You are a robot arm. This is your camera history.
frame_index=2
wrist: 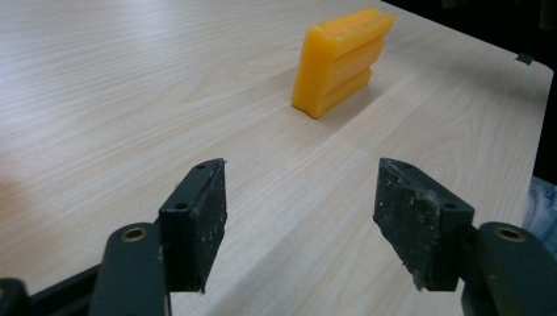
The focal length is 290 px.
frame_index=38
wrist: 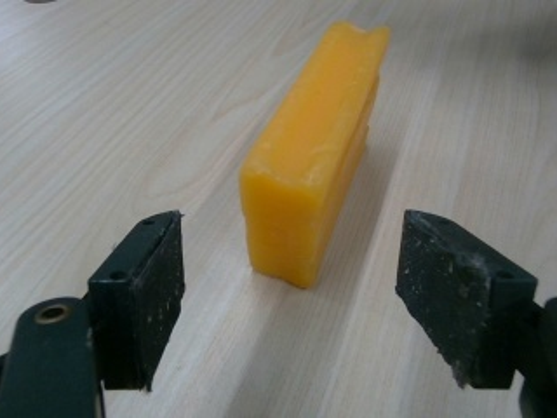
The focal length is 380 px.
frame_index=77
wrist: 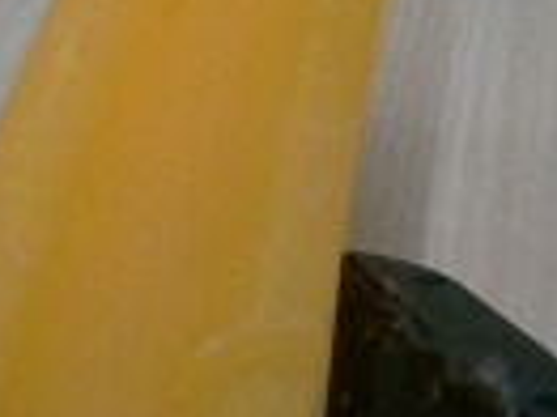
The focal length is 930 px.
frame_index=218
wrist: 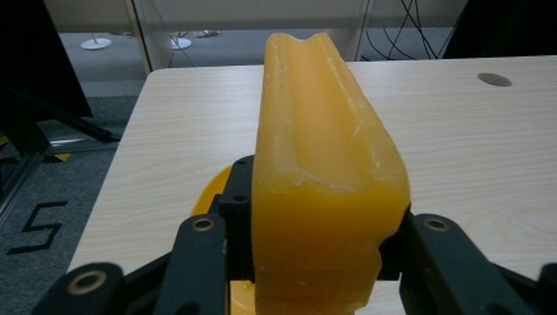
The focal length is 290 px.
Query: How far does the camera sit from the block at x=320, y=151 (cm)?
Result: 6.8 cm
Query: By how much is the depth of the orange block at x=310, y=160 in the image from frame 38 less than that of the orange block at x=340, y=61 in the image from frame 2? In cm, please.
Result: 8.6 cm
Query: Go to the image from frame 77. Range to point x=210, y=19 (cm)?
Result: 10.3 cm
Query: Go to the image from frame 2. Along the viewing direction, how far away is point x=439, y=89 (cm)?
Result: 32.7 cm
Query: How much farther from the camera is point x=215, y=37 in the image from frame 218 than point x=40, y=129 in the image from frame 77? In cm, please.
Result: 220.0 cm
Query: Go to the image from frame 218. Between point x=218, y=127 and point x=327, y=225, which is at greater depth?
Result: point x=218, y=127
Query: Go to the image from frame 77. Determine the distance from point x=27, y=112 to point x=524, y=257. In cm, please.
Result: 10.4 cm
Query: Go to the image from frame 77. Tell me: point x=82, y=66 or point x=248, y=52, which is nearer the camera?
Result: point x=82, y=66
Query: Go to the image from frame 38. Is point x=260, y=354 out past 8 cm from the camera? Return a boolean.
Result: true
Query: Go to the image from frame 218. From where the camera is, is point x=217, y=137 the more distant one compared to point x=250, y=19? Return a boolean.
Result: false
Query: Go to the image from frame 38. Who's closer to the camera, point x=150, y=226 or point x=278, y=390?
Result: point x=150, y=226
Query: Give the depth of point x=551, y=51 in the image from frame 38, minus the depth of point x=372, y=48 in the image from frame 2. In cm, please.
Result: 4.6 cm
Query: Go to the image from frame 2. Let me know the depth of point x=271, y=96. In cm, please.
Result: 25.3 cm
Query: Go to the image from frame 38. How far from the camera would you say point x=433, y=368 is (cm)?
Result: 15.2 cm
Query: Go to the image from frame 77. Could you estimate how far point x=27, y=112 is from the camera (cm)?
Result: 7.7 cm
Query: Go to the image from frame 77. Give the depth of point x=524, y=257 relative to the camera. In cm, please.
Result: 16.1 cm
